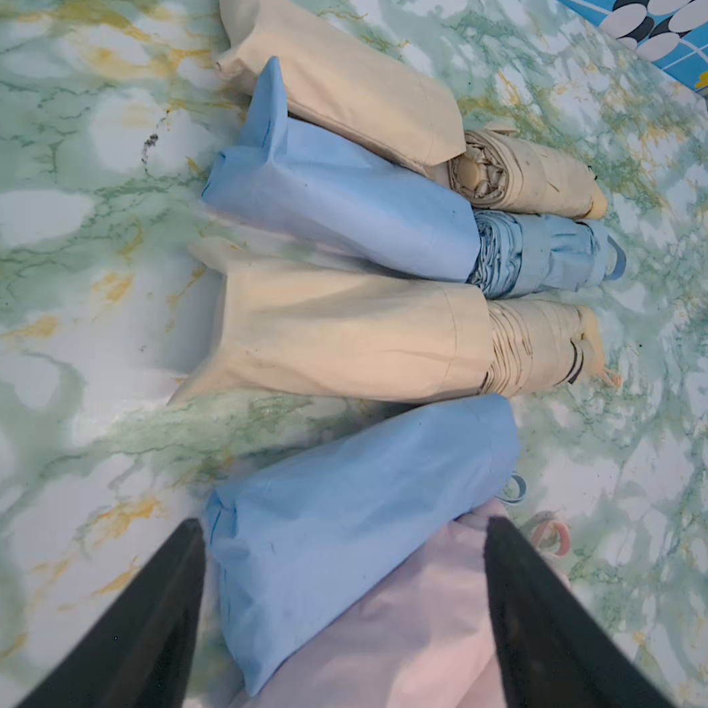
Where in the image do you see a beige sleeve, and how far from the camera (in mm)? Don't guess: give 'missing' if it isn't shown.
(332, 334), 209 mm
